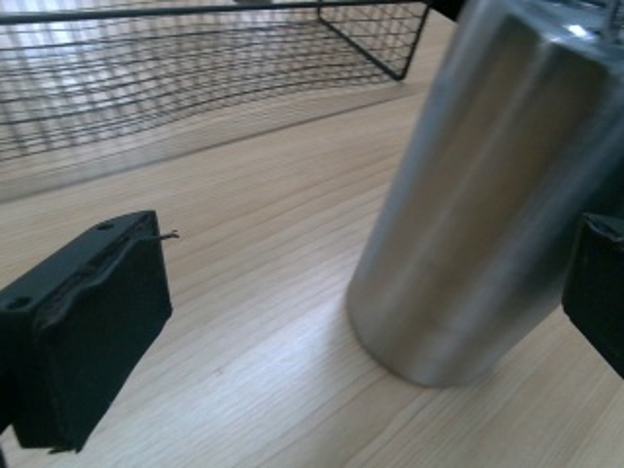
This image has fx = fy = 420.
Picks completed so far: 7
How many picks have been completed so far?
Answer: So far, 7 picks have been completed.
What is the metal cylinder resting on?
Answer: The metal cylinder is on a light wood-grain surface.
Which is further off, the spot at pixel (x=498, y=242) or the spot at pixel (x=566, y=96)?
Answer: spot at pixel (x=498, y=242)
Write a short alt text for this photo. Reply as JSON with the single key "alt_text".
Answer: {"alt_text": "A shiny metal cylinder between two black gripper fingers on a light wood surface, with a black wire mesh basket behind"}
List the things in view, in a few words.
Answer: metal cylinder, black wire basket, wood-grain surface, black gripper fingers
